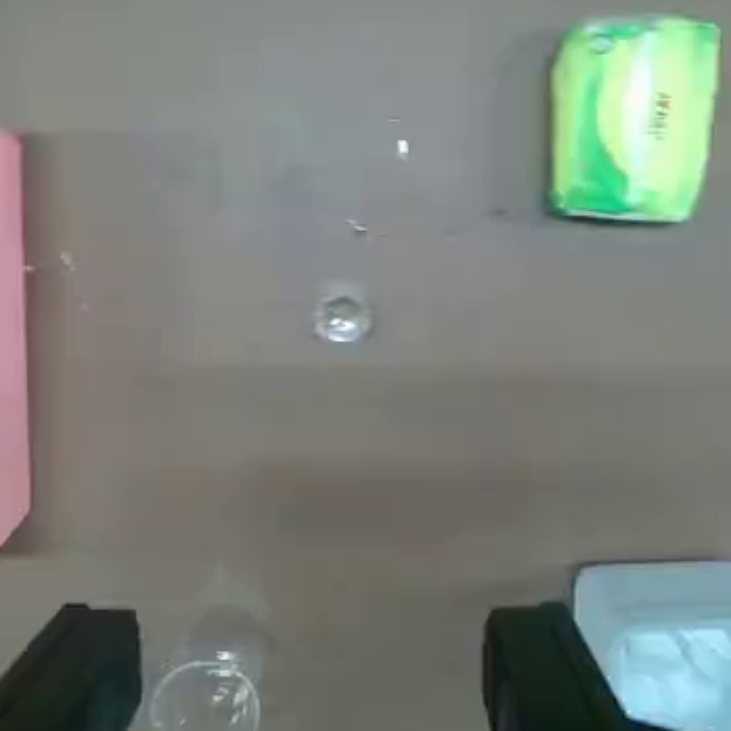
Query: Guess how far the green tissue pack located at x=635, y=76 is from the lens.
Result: The camera is separated from the green tissue pack located at x=635, y=76 by 0.545m.
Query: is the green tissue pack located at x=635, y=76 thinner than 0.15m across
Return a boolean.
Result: True
